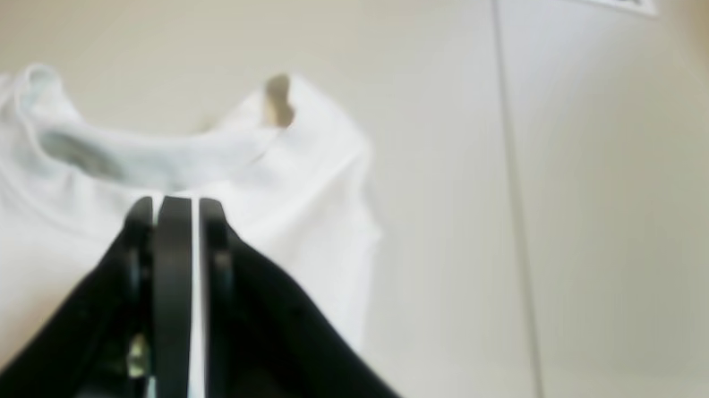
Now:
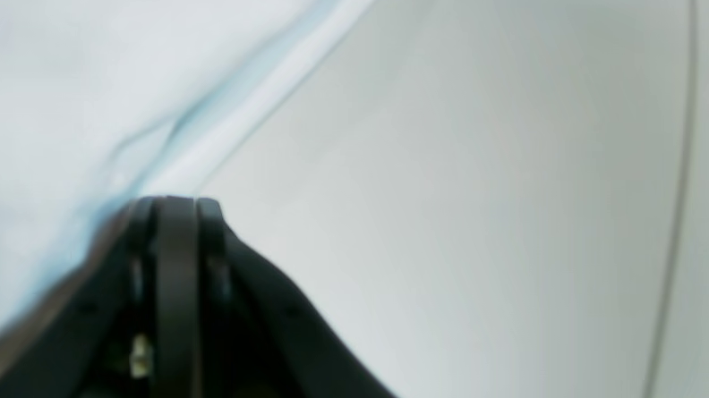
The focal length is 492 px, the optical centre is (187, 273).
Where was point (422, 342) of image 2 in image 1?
out of view
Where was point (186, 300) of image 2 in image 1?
moved
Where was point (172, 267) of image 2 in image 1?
moved
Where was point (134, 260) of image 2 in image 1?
on the gripper
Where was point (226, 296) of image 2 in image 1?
on the gripper
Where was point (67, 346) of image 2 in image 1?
on the gripper
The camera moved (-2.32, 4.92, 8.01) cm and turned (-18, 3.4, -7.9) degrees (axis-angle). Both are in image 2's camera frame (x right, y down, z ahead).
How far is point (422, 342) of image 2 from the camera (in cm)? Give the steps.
Match in image 1: out of view, so can't triangulate
Depth by eye ≈ 12.3 cm
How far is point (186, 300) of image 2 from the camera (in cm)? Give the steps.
Match in image 1: it moved, so can't triangulate
Depth by eye ≈ 9.0 cm
